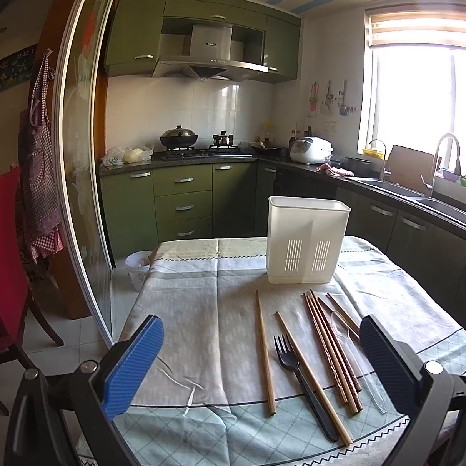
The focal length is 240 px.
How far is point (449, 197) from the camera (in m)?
1.095
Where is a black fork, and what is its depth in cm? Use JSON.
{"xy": [289, 360], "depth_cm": 29.3}
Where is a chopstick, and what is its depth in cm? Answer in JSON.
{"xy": [259, 308], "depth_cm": 38.8}
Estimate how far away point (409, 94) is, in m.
1.185
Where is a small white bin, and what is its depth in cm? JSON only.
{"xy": [306, 230], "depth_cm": 40.2}
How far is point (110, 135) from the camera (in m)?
1.593
